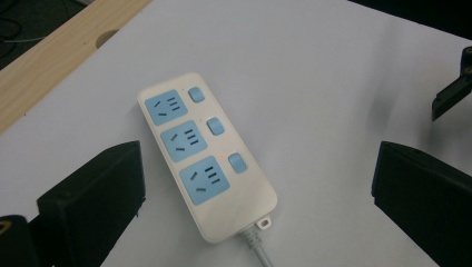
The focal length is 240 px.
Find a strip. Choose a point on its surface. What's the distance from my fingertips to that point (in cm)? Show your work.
Where the fingertips would meet: pixel (256, 149), depth: about 11.4 cm
Strip: pixel (205, 156), depth: about 21.8 cm
Forward = object depth - fingertip depth = 21.8 - 11.4 = 10.4 cm
Right of the fingertips: about -3.7 cm
Down from the fingertips: about 1.3 cm
Total distance = sqrt(forward^2 + right^2 + down^2) = sqrt(10.4^2 + (-3.7)^2 + 1.3^2) = 11.1 cm
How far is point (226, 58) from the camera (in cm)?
31.1
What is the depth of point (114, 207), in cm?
7.0
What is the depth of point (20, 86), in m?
0.292
